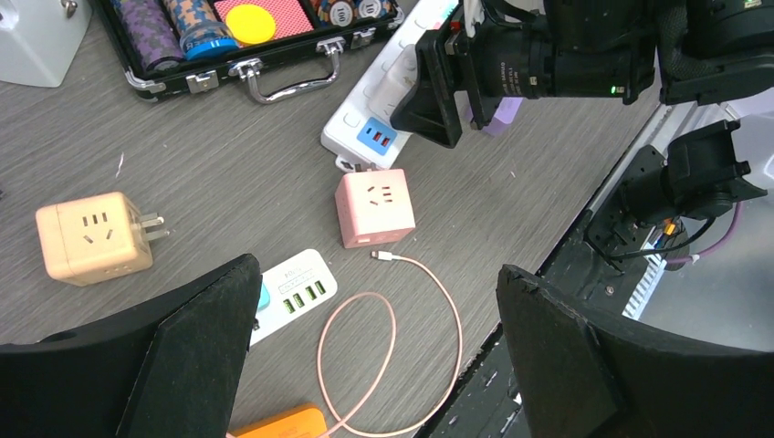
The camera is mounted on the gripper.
[request] Gust hitting the plug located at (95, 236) on its centre-facing side: would it move left or right in the photo?
[reply] Left.
[request] Would nudging the white power strip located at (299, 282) rightward in the camera's view give it more room from the plug?
[reply] Yes.
